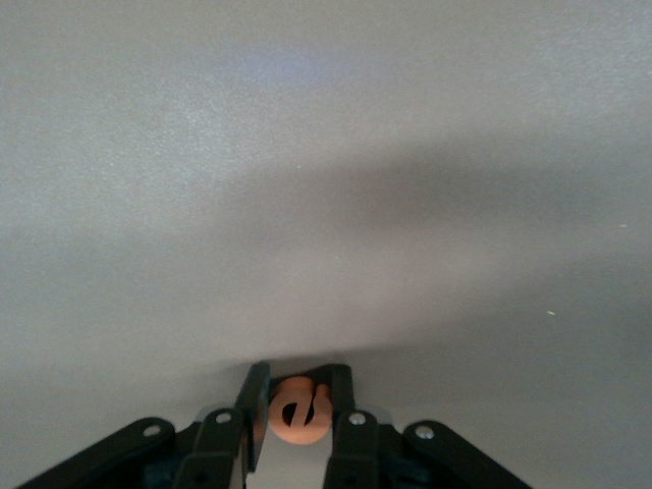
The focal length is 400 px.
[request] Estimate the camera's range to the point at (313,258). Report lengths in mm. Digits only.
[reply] 150
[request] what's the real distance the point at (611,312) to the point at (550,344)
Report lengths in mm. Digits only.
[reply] 25
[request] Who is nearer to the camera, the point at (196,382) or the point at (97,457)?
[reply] point at (97,457)
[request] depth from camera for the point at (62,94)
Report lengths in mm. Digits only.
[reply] 143
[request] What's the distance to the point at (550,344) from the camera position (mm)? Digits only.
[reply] 152
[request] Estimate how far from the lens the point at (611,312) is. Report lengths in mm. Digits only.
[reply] 148
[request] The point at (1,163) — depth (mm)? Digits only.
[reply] 150
